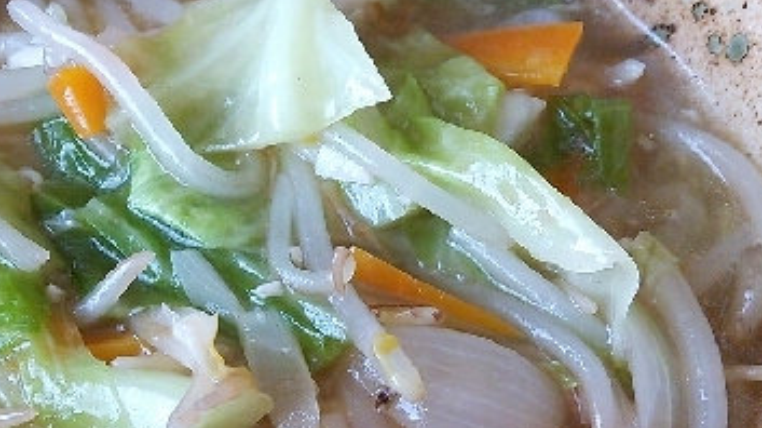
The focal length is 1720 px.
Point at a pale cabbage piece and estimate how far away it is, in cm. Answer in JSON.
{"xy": [257, 63], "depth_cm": 26.5}
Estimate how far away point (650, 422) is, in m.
0.248
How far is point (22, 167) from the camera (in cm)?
27.6
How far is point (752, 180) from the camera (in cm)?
26.7
